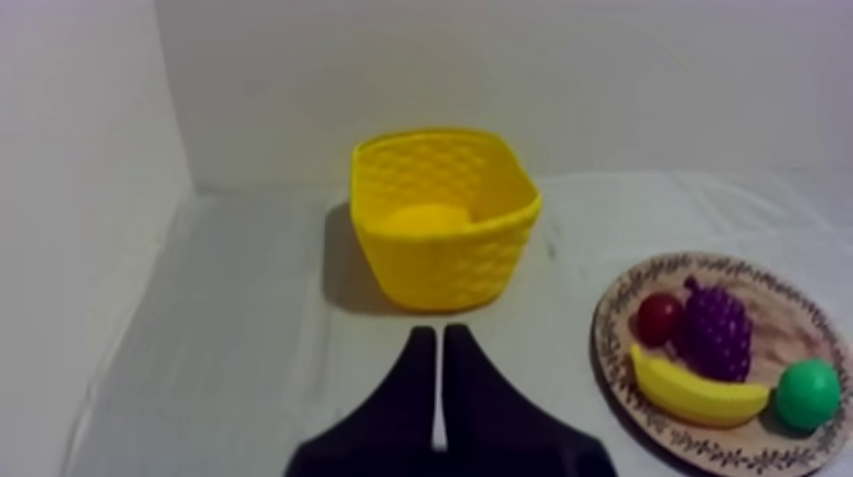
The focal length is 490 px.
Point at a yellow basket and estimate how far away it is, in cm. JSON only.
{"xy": [444, 235], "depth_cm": 44.6}
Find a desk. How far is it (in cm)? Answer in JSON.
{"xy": [241, 368], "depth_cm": 45.9}
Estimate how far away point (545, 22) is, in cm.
63.8
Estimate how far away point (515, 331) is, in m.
0.49
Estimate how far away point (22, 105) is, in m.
0.32
